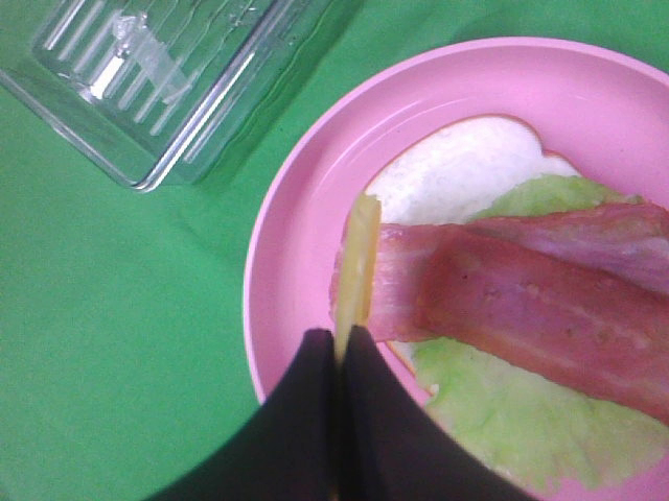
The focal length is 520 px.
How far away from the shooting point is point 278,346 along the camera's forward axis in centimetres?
22.3

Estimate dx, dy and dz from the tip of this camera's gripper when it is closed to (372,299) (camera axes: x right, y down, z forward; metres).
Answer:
(0.015, -0.004, 0.089)

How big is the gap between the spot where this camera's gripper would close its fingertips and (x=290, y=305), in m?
0.110

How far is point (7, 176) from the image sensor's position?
0.271m

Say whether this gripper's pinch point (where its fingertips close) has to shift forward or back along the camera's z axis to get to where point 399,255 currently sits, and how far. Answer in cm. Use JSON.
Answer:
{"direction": "forward", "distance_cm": 8.5}

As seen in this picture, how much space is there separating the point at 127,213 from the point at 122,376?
8.0 cm

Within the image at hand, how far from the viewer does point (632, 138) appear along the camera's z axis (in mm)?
206

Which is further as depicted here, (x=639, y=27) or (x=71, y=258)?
(x=71, y=258)

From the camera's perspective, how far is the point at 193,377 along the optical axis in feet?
0.823

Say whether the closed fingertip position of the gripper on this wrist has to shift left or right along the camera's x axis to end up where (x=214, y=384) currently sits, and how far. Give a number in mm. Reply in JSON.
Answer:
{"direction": "left", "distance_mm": 57}

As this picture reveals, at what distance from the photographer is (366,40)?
23.7 cm

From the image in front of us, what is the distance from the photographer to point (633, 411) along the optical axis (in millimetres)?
192

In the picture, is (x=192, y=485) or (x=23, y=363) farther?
(x=23, y=363)

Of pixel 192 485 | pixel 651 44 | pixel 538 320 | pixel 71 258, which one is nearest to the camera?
pixel 192 485

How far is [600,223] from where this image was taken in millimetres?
191

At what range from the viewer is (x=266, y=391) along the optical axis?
0.698 ft

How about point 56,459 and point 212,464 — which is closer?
point 212,464

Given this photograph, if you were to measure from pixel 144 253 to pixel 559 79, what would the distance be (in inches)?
7.88

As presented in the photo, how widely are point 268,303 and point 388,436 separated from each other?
0.150m

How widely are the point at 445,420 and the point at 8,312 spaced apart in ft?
0.730

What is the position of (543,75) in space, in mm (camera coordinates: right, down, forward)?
(82, -61, 208)

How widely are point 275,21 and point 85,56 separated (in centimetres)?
12.0

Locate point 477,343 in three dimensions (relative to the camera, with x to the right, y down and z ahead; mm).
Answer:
(54, 43, 198)

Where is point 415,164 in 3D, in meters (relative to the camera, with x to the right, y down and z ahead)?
(0.033, -0.027, 0.213)

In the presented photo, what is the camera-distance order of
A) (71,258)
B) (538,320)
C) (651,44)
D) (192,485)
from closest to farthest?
(192,485) → (538,320) → (651,44) → (71,258)

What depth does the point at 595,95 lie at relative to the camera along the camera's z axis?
8.09 inches

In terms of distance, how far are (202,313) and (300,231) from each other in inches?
2.60
